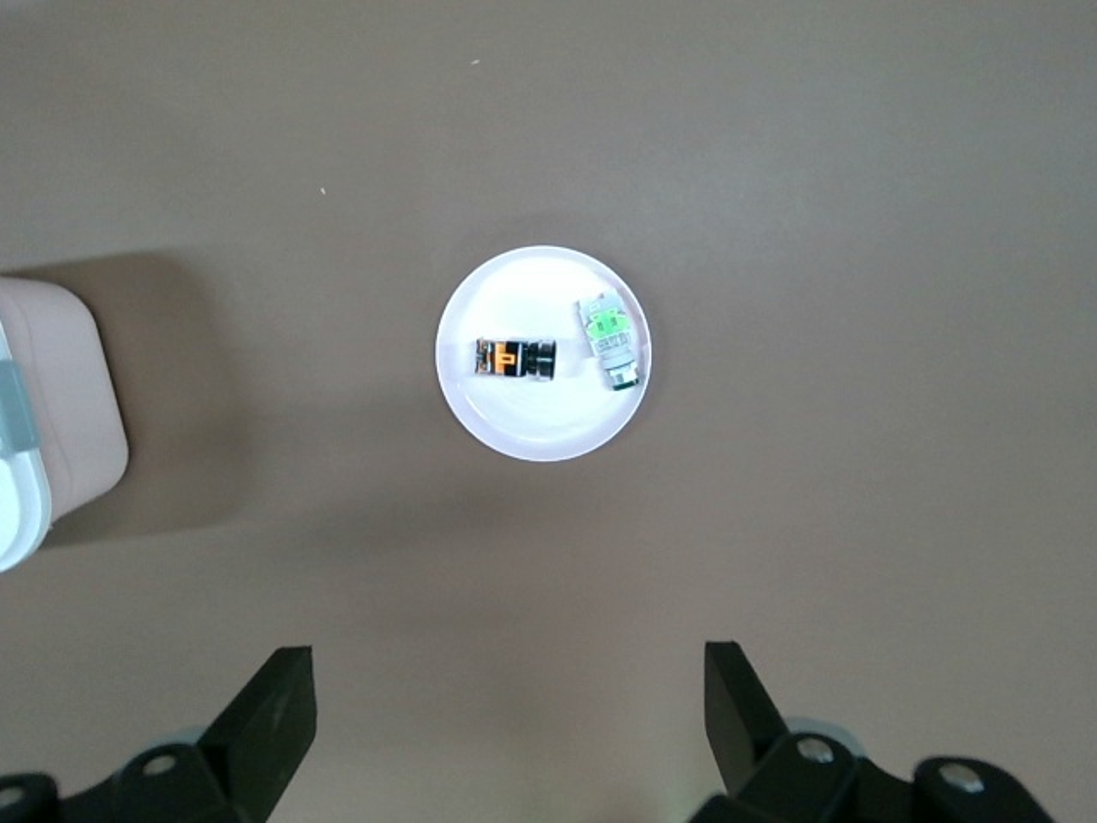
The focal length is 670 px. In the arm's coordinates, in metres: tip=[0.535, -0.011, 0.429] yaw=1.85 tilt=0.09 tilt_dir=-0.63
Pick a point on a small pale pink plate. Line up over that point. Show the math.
Small pale pink plate: pixel (540, 432)
Going straight down, the gripper lands at: (568, 400)
Gap right in the image ≈ -0.025 m
Gap up in the image ≈ -0.029 m
Image right, in the arm's axes = (cos(yaw), sin(yaw)) = (cos(1.85), sin(1.85)) = (-0.276, 0.961)
Image up, in the arm's axes = (-sin(yaw), cos(yaw)) = (-0.961, -0.276)
Move = gap right * image right + gap up * image up = -0.025 * (-0.276, 0.961) + (-0.029) * (-0.961, -0.276) = (0.035, -0.016) m
Goal = tip + move = (0.535, -0.011) + (0.035, -0.016) = (0.570, -0.027) m
Length of the move = sqrt(0.035^2 + (-0.016)^2) = 0.038 m
Lined up to begin with (within 0.02 m)? 0.038 >= 0.02, so no
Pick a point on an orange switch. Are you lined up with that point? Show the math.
Orange switch: pixel (515, 360)
Going straight down, the gripper lands at: (568, 400)
Gap right in the image ≈ -0.043 m
Gap up in the image ≈ 0.037 m
Image right, in the arm's axes = (cos(yaw), sin(yaw)) = (cos(1.85), sin(1.85)) = (-0.276, 0.961)
Image up, in the arm's axes = (-sin(yaw), cos(yaw)) = (-0.961, -0.276)
Move = gap right * image right + gap up * image up = -0.043 * (-0.276, 0.961) + 0.037 * (-0.961, -0.276) = (-0.024, -0.052) m
Goal = tip + move = (0.535, -0.011) + (-0.024, -0.052) = (0.511, -0.063) m
Length of the move = sqrt((-0.024)^2 + (-0.052)^2) = 0.057 m
Lined up (within 0.02 m)? 0.057 >= 0.02, so no
